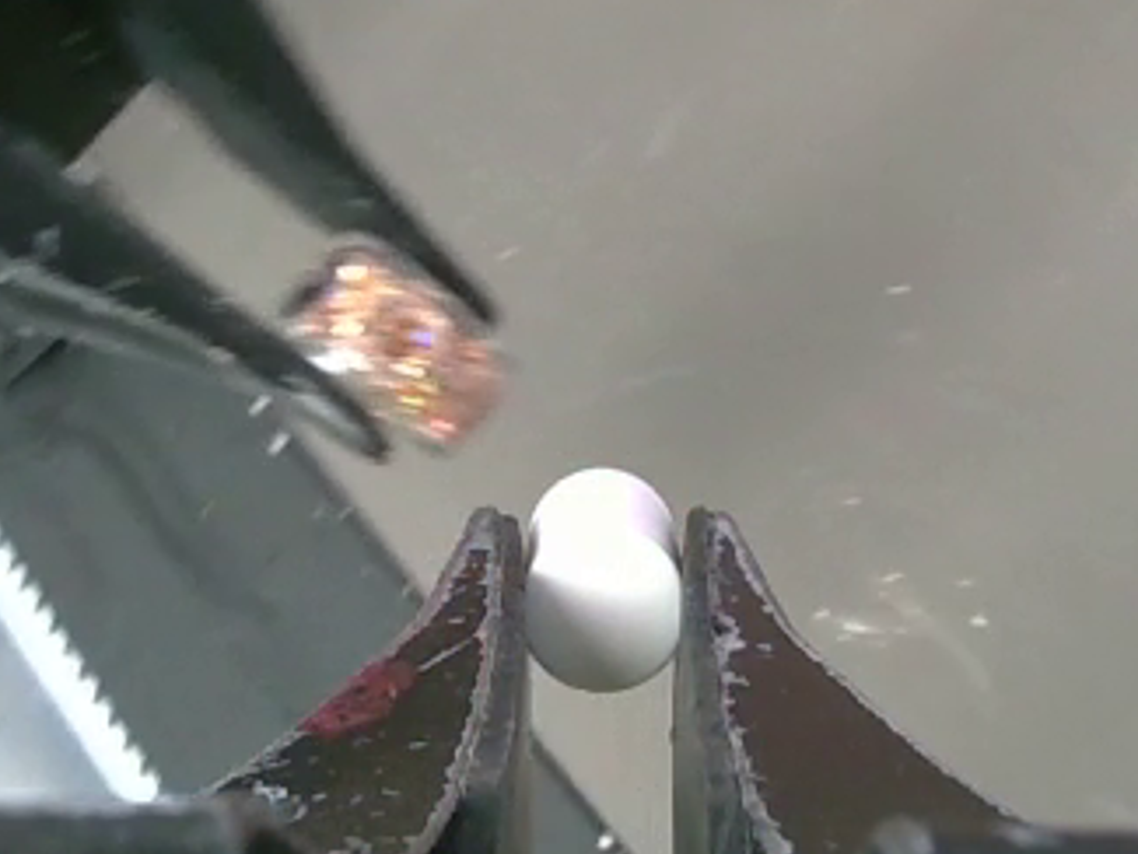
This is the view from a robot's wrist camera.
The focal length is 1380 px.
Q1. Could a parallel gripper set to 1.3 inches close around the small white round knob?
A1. Yes.

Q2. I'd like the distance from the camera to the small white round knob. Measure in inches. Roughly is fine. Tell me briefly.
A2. Approximately 5 inches.

